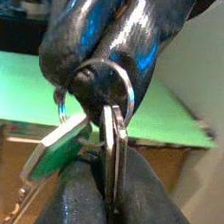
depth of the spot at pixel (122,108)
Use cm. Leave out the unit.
8.9

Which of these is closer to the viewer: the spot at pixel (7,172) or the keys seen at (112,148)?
keys seen at (112,148)

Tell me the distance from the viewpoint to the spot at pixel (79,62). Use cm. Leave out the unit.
8.7

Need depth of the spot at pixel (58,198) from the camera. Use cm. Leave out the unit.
7.4

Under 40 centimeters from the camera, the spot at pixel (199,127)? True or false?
False.

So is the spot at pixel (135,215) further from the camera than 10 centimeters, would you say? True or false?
False.

